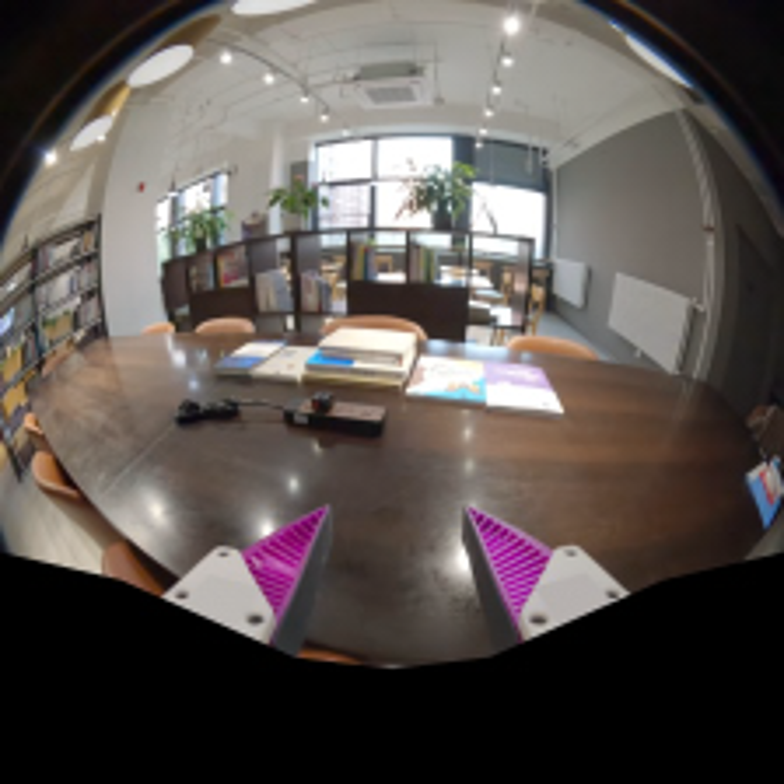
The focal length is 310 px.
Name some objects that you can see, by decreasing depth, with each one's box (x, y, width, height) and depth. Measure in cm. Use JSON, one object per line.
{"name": "white radiator", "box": [553, 259, 35, 49], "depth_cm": 439.9}
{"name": "green potted plant", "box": [168, 206, 63, 46], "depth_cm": 192.8}
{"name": "green potted plant", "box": [270, 175, 59, 53], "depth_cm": 190.3}
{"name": "green potted plant", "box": [396, 161, 80, 70], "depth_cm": 163.5}
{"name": "orange chair", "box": [196, 318, 60, 18], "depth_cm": 134.7}
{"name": "orange chair", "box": [322, 315, 105, 28], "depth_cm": 120.6}
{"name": "orange chair", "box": [508, 336, 90, 24], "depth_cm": 111.4}
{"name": "thick white book", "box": [252, 346, 63, 36], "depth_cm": 86.4}
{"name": "thick white book", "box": [304, 350, 112, 32], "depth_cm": 79.0}
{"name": "thick white book", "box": [318, 329, 98, 39], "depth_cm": 78.4}
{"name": "thick white book", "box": [486, 364, 78, 52], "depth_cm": 74.1}
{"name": "black power strip", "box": [284, 399, 101, 39], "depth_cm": 59.2}

